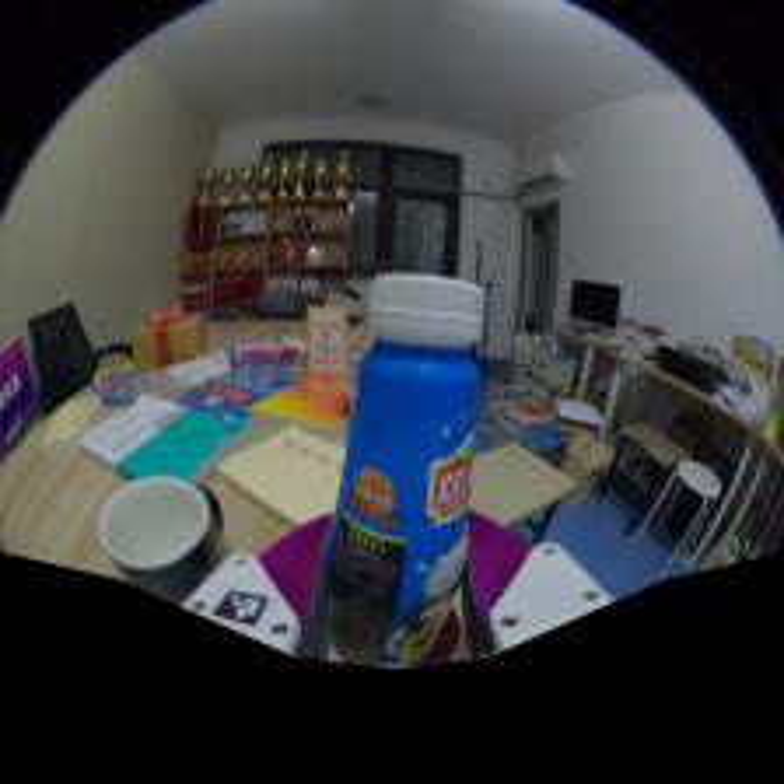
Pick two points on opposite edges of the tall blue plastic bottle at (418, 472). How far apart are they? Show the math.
True span ≈ 3.9 cm
Endpoints: (345, 460), (469, 481)
Span in the image = √((469 − 345)² + (481 − 460)²) = 126 px
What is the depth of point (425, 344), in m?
0.084
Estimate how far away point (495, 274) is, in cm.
339.0
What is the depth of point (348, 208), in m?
2.672
